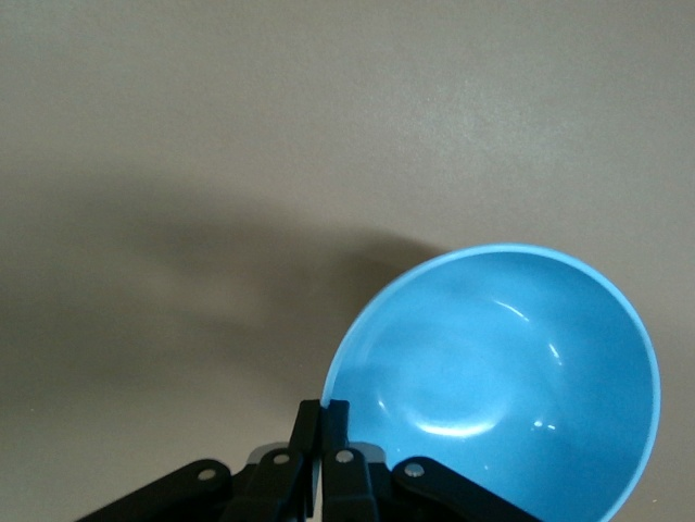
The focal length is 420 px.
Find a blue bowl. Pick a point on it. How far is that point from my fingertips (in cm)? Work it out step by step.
Where the fingertips would meet: pixel (324, 425), depth ≈ 16.4 cm
Blue bowl: pixel (501, 363), depth ≈ 19.1 cm
Forward = object depth - fingertip depth = 19.1 - 16.4 = 2.7 cm
Right of the fingertips ≈ 7.9 cm
Down from the fingertips ≈ -1.8 cm
Straight-line distance = sqrt(forward^2 + right^2 + down^2) = sqrt(2.7^2 + 7.9^2 + (-1.8)^2) = 8.5 cm
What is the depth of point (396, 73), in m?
0.232
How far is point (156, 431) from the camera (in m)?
0.276
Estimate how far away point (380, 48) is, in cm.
22.9
